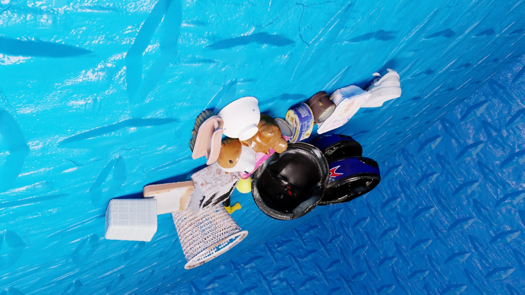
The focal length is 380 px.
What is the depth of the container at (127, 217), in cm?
94.4
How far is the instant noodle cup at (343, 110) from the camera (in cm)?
116.3
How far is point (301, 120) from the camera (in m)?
1.044
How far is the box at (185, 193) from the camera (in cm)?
106.9
